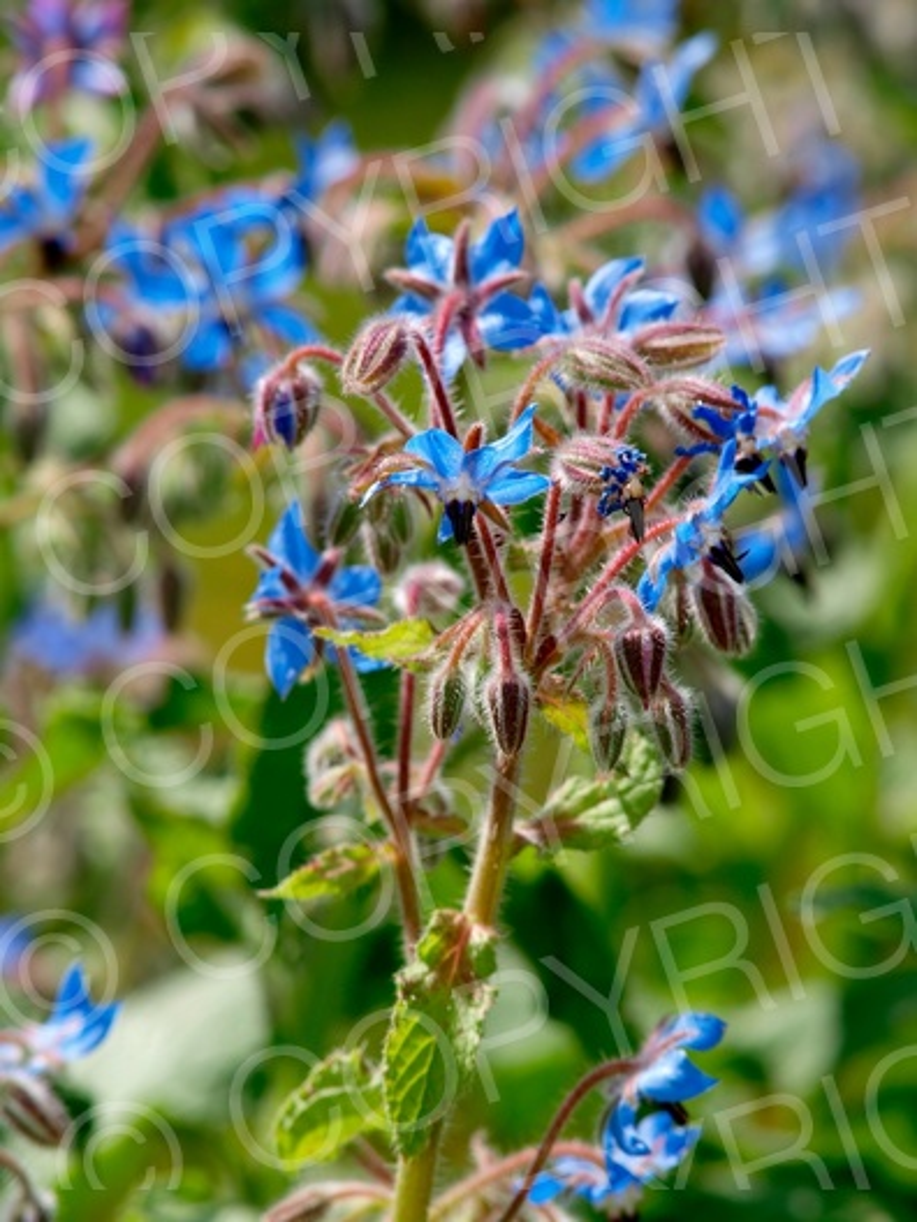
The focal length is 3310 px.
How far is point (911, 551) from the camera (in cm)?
60.2
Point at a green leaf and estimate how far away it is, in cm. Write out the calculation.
Pixel: (436, 1028)
Edge pixels: (404, 1153), (464, 917)
Apparent size = √((464 − 404)² + (1153 − 917)²) = 244 px
Real size ≈ 2.5 cm
Distance from the camera = focal length × real size ÷ apparent size = 3310 × 2.5 ÷ 244 = 33.9 cm
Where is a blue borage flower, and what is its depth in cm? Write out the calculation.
Pixel: (214, 278)
Edge pixels: (96, 304), (304, 267)
Apparent size = √((304 − 96)² + (304 − 267)²) = 211 px
Real size ≈ 3.1 cm
Distance from the camera = focal length × real size ÷ apparent size = 3310 × 3.1 ÷ 211 = 48.6 cm
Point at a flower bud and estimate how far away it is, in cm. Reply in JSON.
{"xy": [723, 614], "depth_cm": 34.6}
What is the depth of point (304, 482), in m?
0.43
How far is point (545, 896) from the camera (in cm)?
44.8
